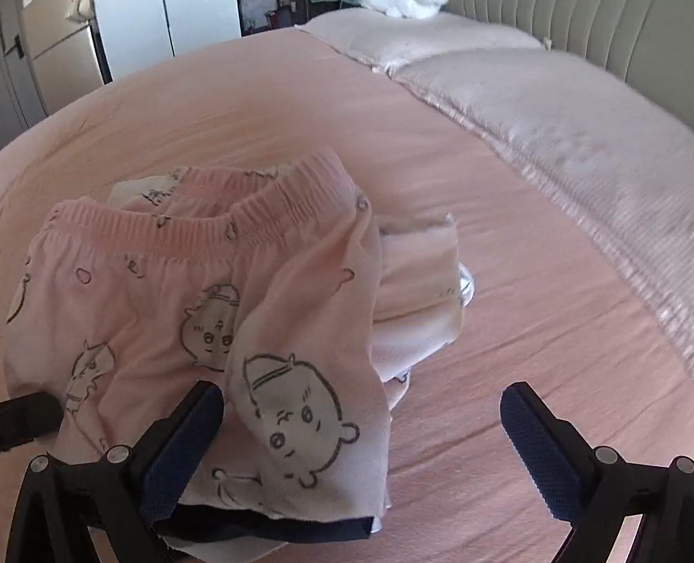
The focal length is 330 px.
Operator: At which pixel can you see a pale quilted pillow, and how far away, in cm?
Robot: x=607, y=172, 23.8 cm
